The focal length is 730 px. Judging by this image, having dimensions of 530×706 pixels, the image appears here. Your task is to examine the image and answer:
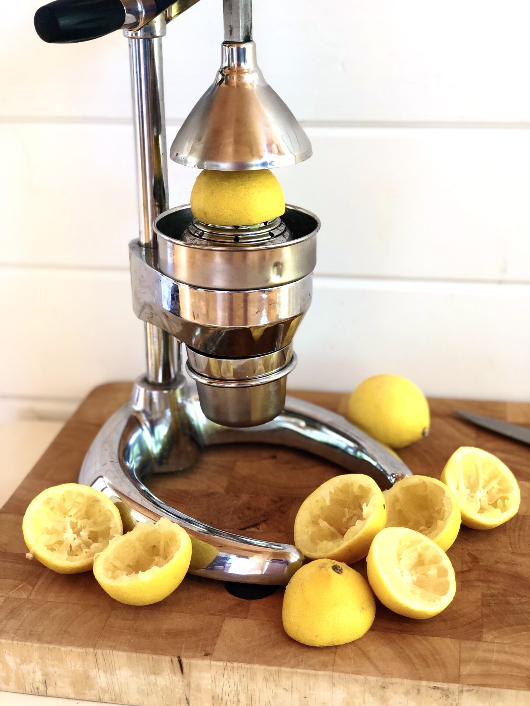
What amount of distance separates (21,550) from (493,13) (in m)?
0.72

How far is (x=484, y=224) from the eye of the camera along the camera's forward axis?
2.80 ft

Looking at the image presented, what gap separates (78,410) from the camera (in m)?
0.92

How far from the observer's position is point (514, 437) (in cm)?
83

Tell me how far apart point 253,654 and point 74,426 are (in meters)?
0.42

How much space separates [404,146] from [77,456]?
51 cm

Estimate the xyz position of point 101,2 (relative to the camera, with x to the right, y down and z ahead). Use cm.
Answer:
(-12, -26, 54)

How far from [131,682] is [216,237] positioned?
36cm

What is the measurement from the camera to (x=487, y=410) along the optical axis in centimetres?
91

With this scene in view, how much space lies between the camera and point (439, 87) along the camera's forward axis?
0.79 meters

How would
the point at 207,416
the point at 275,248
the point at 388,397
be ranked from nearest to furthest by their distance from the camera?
the point at 275,248
the point at 207,416
the point at 388,397

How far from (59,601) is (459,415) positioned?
51cm

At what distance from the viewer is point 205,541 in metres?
0.63

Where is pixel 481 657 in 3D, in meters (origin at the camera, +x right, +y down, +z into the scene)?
(0.17, 0.23, 0.56)

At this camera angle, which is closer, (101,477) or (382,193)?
(101,477)

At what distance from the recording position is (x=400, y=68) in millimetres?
790

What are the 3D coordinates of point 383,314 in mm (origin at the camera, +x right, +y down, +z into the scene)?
(148, -48, 912)

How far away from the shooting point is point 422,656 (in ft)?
1.83

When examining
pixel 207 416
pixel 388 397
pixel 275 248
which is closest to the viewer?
pixel 275 248

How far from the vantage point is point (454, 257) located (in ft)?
2.86

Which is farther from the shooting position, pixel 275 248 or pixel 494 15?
pixel 494 15

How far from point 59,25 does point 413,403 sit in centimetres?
52
